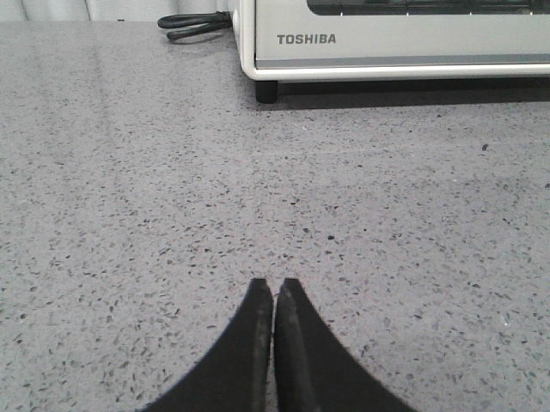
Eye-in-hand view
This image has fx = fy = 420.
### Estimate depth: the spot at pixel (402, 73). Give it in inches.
11.7 in

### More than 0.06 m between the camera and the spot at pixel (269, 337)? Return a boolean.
true

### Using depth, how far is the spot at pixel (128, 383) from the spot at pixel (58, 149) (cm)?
17.5 cm

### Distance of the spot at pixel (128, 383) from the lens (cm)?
14.0 cm

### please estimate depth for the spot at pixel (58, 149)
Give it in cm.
26.5 cm

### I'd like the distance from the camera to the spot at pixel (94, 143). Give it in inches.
10.7 in

